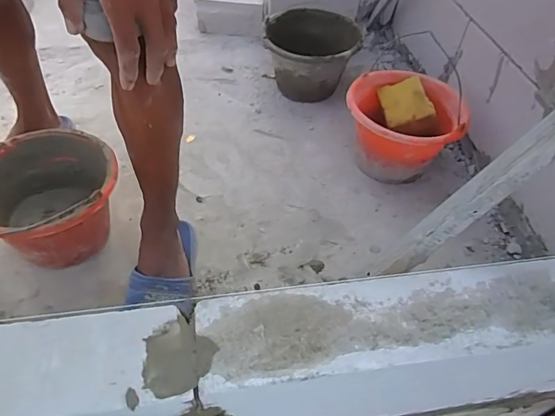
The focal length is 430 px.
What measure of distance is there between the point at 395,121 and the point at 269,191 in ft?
0.980

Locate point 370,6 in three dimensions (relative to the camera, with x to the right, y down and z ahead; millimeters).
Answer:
(270, -586, 1255)

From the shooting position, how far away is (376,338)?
1.479 ft

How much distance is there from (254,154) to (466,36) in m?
0.533

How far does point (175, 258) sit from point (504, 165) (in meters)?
0.501

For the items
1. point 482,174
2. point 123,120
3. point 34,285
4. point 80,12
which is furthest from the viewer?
point 34,285

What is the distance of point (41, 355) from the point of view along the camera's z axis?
423mm

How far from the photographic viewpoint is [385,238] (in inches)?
32.88

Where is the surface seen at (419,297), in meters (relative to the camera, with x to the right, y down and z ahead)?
(0.159, 0.100, 0.484)

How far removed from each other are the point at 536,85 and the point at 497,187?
1.284 ft

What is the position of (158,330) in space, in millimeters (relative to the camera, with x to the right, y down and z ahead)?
(-125, 129, 449)

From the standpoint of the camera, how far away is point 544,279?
19.74 inches

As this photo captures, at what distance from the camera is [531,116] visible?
2.547ft

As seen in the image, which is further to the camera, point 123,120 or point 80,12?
point 123,120

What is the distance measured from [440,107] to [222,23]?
2.374 feet

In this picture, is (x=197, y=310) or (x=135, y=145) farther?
(x=135, y=145)

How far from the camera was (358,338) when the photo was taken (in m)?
0.448

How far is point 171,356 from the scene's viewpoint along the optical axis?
1.415 feet

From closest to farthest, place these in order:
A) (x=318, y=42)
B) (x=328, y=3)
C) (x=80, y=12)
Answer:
1. (x=80, y=12)
2. (x=318, y=42)
3. (x=328, y=3)

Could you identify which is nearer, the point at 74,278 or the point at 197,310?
the point at 197,310

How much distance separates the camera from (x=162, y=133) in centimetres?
55.4

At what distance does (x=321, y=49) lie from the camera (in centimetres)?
102.3

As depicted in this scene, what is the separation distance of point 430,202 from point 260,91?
1.704 ft
